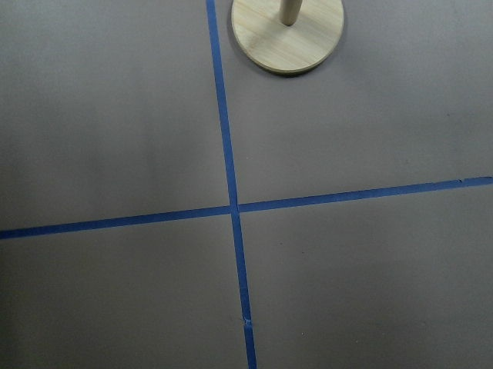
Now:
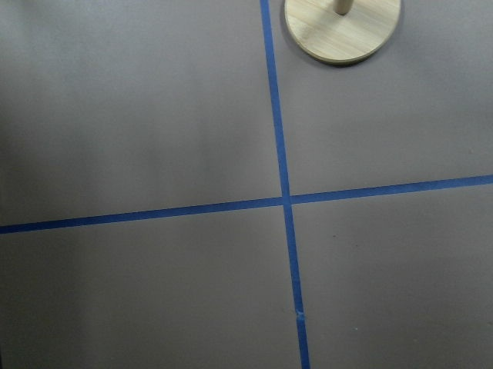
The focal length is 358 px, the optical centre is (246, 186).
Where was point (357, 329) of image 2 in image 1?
[303, 334]
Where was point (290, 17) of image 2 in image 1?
[237, 25]
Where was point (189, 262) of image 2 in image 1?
[135, 273]
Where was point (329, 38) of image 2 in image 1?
[275, 48]
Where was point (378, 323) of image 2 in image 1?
[323, 327]
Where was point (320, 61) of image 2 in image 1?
[266, 70]
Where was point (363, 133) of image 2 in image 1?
[309, 142]
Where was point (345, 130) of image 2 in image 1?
[291, 139]
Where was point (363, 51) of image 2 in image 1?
[309, 62]
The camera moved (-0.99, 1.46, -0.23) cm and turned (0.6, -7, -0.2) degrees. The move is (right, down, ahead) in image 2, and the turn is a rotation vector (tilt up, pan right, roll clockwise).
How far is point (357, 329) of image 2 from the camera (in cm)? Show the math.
Match in image 1: (303, 334)
Lens distortion: small
Without the rotation = (303, 334) rotated by (-0.6, 7, 0.2) degrees = (349, 343)
Shift in y = 343 − 329 = 14 px
Pixels from centre = 343 − 186 = 157 px
Depth = (focal length × move down − pixels from centre × move ahead) ÷ shift = (358 × 1.46 − 157 × (-0.23)) ÷ 14 = (522.68 − (-36.11)) ÷ 14 = 558.79 ÷ 14 = 39.9 cm
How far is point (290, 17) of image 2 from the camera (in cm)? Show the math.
Match in image 1: (237, 25)
Lens distortion: small
Without the rotation = (237, 25) rotated by (-0.6, 7, 0.2) degrees = (281, 29)
Shift in y = 29 − 17 = 12 px
Pixels from centre = 29 − 186 = -157 px
Depth = (focal length × move down − pixels from centre × move ahead) ÷ shift = (358 × 1.46 − (-157) × (-0.23)) ÷ 12 = (522.68 − 36.11) ÷ 12 = 486.57 ÷ 12 = 40.5 cm
